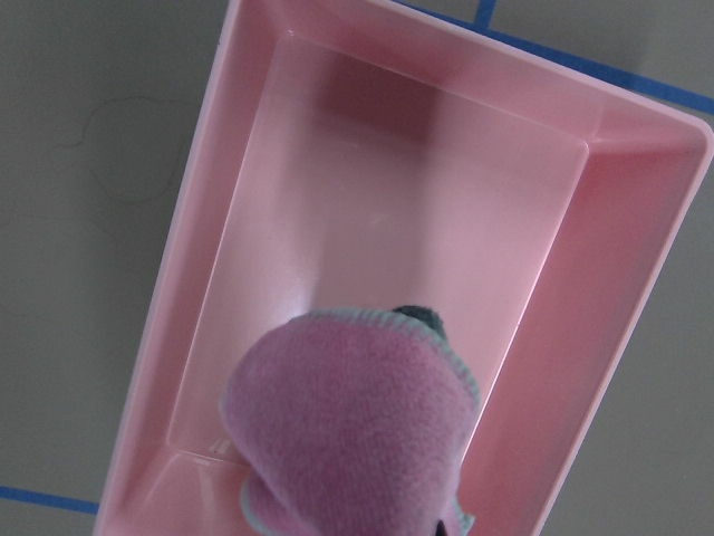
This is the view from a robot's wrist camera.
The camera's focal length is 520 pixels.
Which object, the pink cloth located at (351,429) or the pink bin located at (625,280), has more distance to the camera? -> The pink bin sits farther back.
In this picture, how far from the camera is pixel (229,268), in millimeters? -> Approximately 351mm.
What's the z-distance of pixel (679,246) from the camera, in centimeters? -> Its depth is about 37.5cm.
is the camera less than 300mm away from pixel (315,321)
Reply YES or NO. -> YES
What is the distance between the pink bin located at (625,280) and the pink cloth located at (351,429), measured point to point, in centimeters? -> ~19.8cm
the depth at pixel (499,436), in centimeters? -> Roughly 37.0cm.
